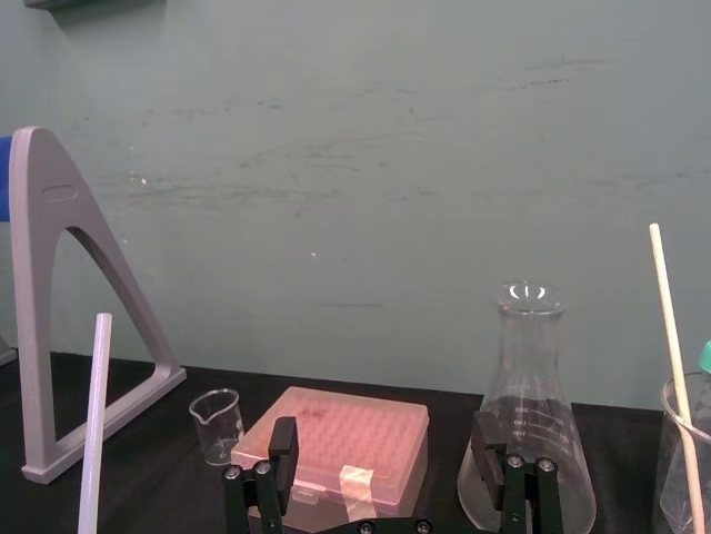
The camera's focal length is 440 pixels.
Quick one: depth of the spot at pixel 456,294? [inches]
26.1 in
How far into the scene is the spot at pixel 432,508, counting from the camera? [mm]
295 mm
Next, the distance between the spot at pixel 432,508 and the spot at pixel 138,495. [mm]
224 mm
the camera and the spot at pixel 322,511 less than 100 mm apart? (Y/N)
N
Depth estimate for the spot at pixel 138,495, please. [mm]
335 mm
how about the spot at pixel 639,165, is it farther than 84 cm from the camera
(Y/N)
N
